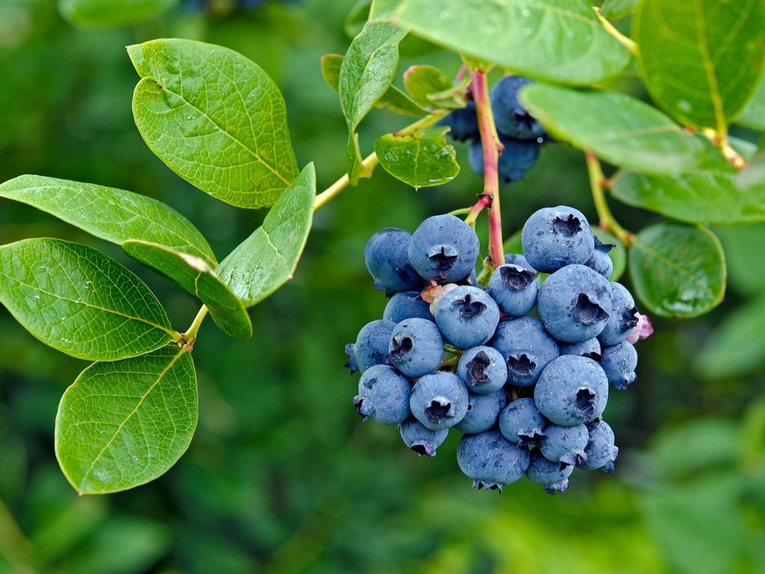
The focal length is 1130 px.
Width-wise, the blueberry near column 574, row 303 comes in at 1.6 cm.
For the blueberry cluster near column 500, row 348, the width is 5.7 cm.
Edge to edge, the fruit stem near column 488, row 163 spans 0.3 cm.
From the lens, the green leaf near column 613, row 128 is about 20.2 cm away.
